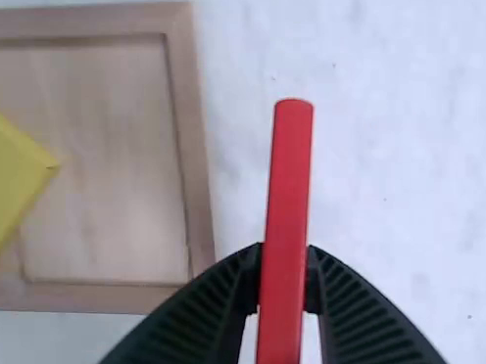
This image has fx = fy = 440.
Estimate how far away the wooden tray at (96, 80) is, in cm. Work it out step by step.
Physical size ≈ 13.1 cm
Opposite edges: (93, 6), (93, 311)
Apparent size = 311 - 6 = 305 px
Depth = focal length × physical size / apparent size = 440 × 13.1 / 305 = 18.9 cm
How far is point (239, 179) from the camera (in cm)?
18.8
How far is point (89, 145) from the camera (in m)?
0.19
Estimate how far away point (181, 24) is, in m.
0.17
